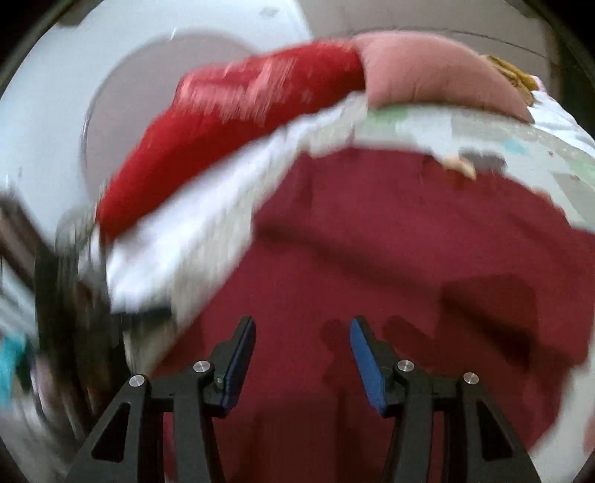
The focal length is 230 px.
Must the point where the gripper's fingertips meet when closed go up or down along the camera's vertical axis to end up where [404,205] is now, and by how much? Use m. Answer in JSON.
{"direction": "up", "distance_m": 0.092}

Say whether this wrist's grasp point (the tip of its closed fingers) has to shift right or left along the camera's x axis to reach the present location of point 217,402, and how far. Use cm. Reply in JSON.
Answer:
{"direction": "left", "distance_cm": 2.8}

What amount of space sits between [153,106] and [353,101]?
118.0 cm

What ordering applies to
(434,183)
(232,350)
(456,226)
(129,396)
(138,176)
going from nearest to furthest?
(129,396), (232,350), (456,226), (434,183), (138,176)

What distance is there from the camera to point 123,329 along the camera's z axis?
0.506 feet

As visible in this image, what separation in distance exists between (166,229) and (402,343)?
1.308 feet

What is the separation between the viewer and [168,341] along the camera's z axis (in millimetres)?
215

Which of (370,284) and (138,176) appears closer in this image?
(370,284)

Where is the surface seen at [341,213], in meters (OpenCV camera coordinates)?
(0.040, -0.046, 0.210)

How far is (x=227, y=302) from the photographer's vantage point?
8.54 inches

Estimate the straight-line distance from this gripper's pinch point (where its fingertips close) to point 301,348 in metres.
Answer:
0.05

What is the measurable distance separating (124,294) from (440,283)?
42.1 centimetres

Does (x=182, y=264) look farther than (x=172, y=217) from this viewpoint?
No

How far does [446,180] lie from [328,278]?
0.18m

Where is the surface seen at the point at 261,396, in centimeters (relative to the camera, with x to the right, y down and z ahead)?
(-2.8, 10.2, 15.3)

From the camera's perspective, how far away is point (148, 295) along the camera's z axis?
0.27 m

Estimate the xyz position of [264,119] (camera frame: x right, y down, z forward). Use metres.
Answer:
(-0.075, -0.309, 0.421)

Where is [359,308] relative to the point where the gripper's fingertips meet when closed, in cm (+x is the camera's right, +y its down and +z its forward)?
(4.5, -0.2, 3.9)

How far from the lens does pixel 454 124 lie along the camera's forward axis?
0.905 feet

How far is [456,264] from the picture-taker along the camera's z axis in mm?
143

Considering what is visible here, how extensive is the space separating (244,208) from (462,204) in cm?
27.5

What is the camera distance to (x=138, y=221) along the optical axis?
0.41 m

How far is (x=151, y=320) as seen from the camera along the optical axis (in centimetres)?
18.3

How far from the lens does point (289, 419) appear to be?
13.6 cm

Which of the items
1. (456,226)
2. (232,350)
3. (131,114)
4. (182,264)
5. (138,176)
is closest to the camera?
(232,350)

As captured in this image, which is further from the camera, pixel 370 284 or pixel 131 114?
pixel 131 114

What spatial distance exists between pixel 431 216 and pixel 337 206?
0.304 feet
